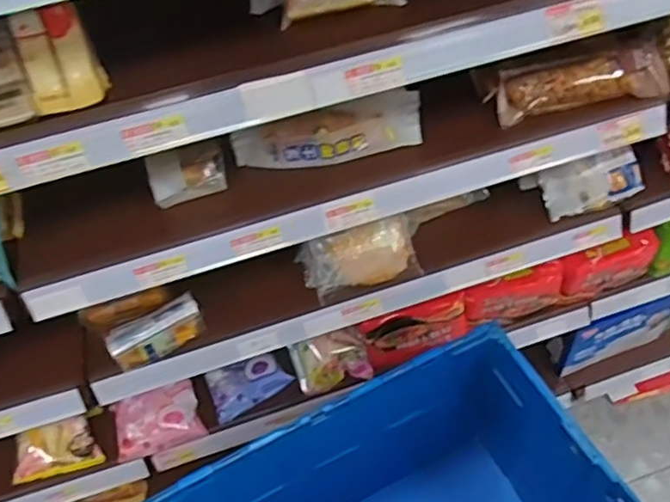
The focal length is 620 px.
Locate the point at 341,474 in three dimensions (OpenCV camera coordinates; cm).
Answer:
(0.9, 34.0, 94.2)

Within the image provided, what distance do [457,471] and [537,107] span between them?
0.58m

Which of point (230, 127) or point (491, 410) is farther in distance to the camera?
point (491, 410)

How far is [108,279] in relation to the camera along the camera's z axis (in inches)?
30.15

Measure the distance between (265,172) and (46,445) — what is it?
2.109 ft

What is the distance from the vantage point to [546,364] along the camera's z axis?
136.5 centimetres

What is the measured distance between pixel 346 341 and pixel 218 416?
0.26 m

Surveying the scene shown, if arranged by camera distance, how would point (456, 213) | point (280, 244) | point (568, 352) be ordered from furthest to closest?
point (568, 352) → point (456, 213) → point (280, 244)

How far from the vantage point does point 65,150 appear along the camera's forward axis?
2.041 feet

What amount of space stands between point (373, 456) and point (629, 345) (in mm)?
726

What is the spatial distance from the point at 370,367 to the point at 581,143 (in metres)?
0.54

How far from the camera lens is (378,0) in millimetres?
698

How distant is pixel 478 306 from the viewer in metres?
1.10

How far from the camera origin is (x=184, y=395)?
1109 millimetres

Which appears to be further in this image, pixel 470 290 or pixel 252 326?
pixel 470 290

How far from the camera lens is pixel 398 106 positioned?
81.3cm

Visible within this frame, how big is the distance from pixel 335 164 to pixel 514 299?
474 mm

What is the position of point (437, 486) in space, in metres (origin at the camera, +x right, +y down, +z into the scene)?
(0.164, 0.377, 0.991)

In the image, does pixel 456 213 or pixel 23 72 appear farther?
pixel 456 213

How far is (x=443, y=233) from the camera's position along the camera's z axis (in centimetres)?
100.8

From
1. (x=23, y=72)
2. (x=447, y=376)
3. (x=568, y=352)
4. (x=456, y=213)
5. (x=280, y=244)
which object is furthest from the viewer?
(x=568, y=352)

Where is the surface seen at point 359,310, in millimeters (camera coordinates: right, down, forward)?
(39, 93, 970)

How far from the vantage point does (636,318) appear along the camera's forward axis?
1297 mm
